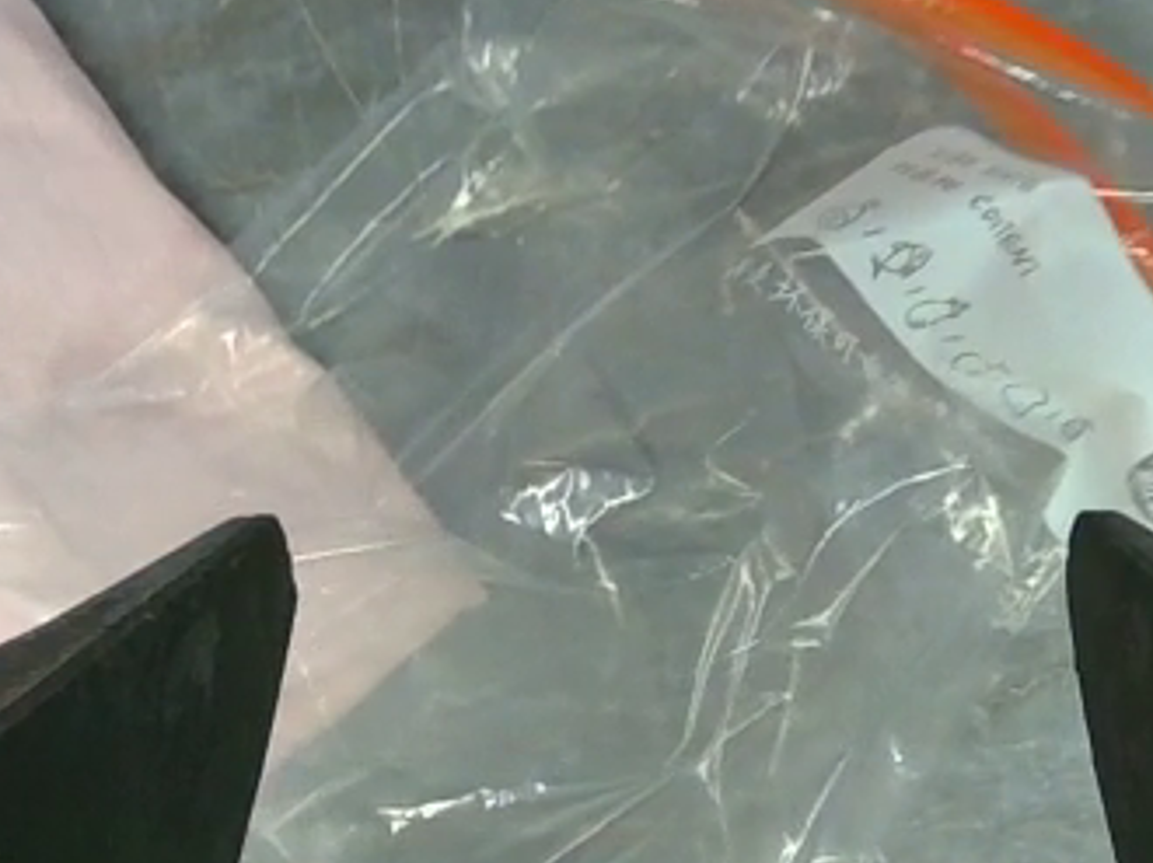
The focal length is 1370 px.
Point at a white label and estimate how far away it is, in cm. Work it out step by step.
Position in the image: (987, 249)
Edges: (972, 407), (1126, 255)
Size in pixels = sqrt((1126 - 972)^2 + (407 - 255)^2) = 216 px
Physical size: about 4.6 cm
Depth = focal length * physical size / size in pixels = 1370 * 4.6 / 216 = 29.2 cm
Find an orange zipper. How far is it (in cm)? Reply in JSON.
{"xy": [955, 19], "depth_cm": 33.2}
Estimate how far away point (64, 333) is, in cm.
27.8
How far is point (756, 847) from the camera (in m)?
0.34
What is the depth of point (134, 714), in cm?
10.6
